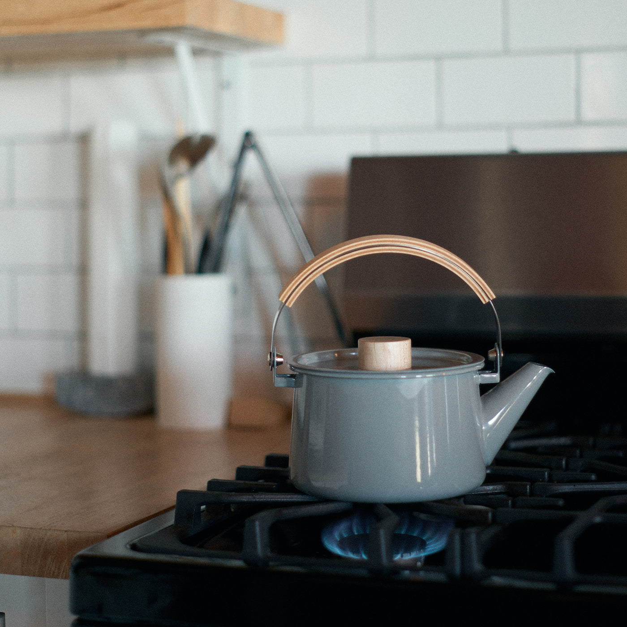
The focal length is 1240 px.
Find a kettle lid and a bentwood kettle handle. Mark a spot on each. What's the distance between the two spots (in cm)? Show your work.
Kettle lid: pixel (418, 363), depth: about 108.0 cm
Bentwood kettle handle: pixel (377, 248), depth: about 105.3 cm
Difference across the image: about 10.6 cm
Depth difference = 108.0 - 105.3 = 2.7 cm
Straight-line distance = sqrt(difference across the image^2 + depth difference^2) = sqrt(10.6^2 + 2.7^2) = 10.9 cm
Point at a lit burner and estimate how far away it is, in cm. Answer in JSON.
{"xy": [404, 536], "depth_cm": 98.2}
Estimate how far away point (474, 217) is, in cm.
141.9
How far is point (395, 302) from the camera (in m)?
1.428
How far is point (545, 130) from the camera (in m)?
1.499
